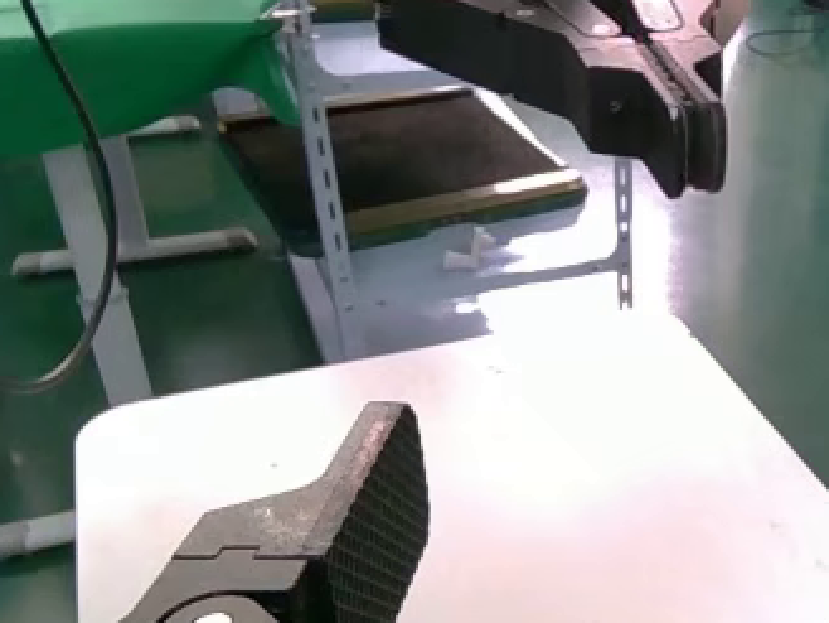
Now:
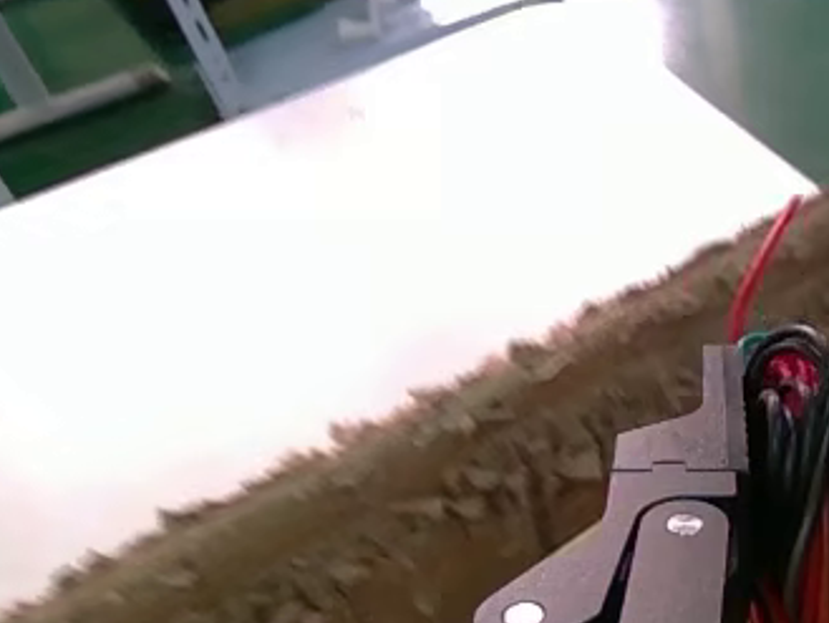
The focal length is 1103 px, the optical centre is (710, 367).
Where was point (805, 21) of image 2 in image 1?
[821, 310]
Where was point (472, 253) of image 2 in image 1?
[578, 505]
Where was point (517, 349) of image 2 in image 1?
out of view
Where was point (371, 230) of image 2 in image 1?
[500, 469]
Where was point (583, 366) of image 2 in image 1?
out of view
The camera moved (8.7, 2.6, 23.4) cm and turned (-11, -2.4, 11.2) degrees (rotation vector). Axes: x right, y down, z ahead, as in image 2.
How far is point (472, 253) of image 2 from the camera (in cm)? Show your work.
In image 1: (578, 505)
Lens distortion: small
Without the rotation = (578, 505) rotated by (11, 2.4, -11.2) degrees = (634, 312)
Parallax in x = 634 - 472 = 162 px
Pixels from centre = 634 - 710 = -76 px
Depth = (focal length × move right - pixels from centre × move ahead) / parallax = (1103 × 8.7 - (-76) × 23.4) / 162 = (9596.1 - (-1778.4)) / 162 = 11374.5 / 162 = 70.2 cm
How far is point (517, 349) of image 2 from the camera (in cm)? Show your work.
In image 1: out of view, so can't triangulate
Depth by eye ≈ 21.3 cm
